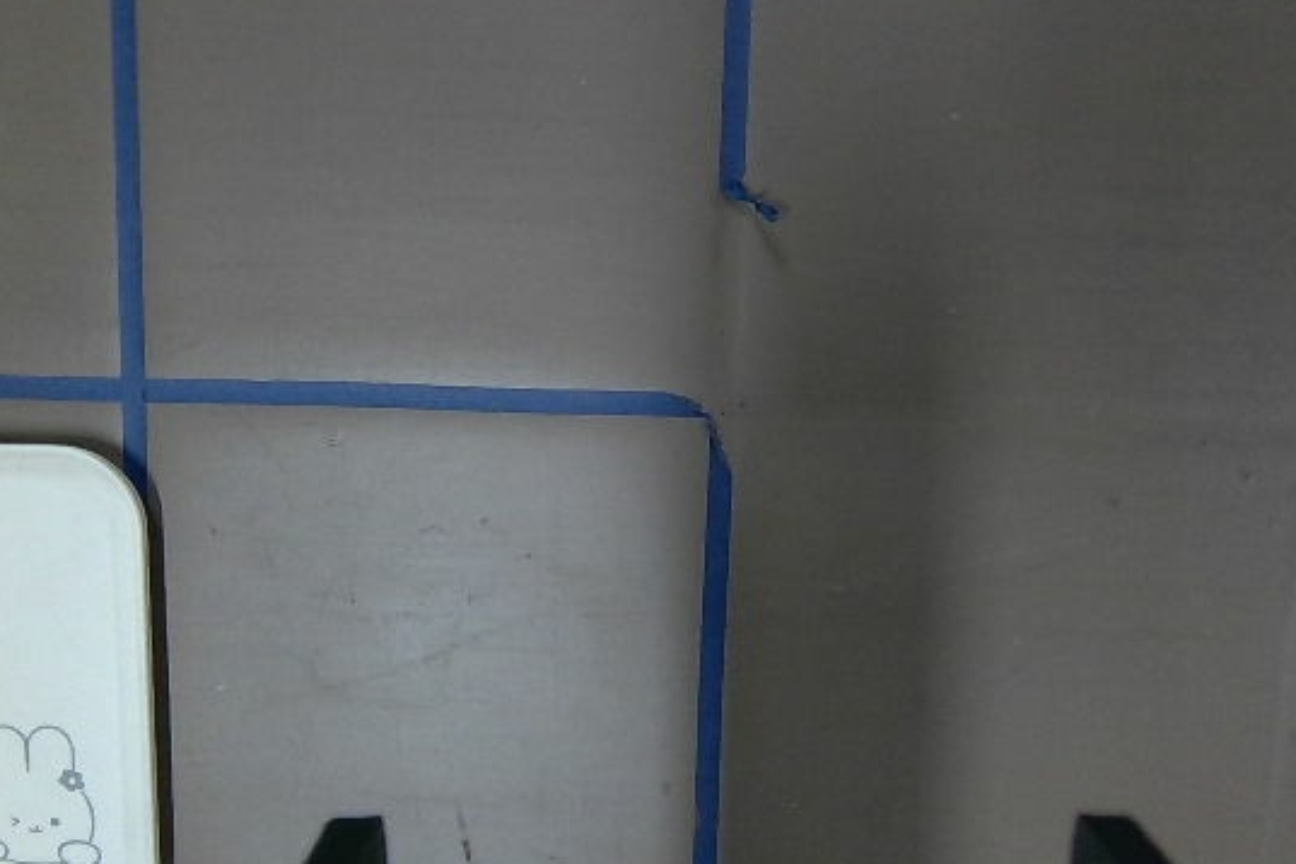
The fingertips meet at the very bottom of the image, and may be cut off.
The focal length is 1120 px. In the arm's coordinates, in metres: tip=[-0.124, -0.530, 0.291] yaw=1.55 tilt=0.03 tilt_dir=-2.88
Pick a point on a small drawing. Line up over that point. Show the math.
Small drawing: at (32, 816)
Going straight down, the gripper lands at: (696, 517)
Gap right in the image ~ -0.287 m
Gap up in the image ~ -0.124 m
Image right, in the arm's axes = (cos(yaw), sin(yaw)) = (cos(1.55), sin(1.55)) = (0.021, 1.000)
Image up, in the arm's axes = (-sin(yaw), cos(yaw)) = (-1.000, 0.021)
Move = gap right * image right + gap up * image up = -0.287 * (0.021, 1.000) + (-0.124) * (-1.000, 0.021) = (0.118, -0.290) m
New position = tip + move = (-0.124, -0.530) + (0.118, -0.290) = (-0.006, -0.820) m
Length of the move = sqrt(0.118**2 + (-0.290)**2) = 0.313 m
Lined up before moving (within 0.02 m)? 0.313 >= 0.02, so no
